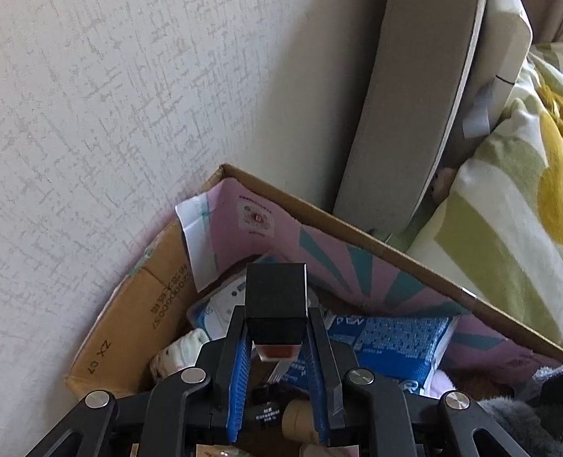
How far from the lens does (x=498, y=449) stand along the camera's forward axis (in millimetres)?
44

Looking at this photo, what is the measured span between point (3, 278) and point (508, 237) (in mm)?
452

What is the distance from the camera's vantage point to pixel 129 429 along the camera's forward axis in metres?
0.06

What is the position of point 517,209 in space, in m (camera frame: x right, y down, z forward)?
(0.304, -0.030, 0.325)

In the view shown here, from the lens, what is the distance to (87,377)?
164 millimetres

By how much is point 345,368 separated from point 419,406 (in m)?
0.02

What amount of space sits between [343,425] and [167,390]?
4.2cm

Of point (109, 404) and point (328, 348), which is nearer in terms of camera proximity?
point (109, 404)

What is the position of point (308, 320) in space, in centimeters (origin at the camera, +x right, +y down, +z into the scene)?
(0.9, 3.0, 10.2)

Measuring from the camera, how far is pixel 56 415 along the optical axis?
166 mm

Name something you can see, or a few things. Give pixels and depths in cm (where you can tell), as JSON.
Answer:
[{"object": "textured wall", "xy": [45, 127]}, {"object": "cardboard box", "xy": [106, 349]}, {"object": "cardboard tube", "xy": [297, 420]}, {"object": "blue printed packet", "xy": [390, 346]}, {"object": "square black cap", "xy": [276, 301], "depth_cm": 10.1}]

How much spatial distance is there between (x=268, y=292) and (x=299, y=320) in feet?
0.04

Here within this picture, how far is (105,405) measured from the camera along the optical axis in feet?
0.19

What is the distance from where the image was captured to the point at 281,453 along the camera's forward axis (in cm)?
20.3

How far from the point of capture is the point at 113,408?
0.191 ft

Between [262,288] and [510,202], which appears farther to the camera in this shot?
[510,202]

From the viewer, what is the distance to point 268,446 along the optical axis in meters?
0.21

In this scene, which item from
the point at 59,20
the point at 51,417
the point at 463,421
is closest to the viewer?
the point at 463,421
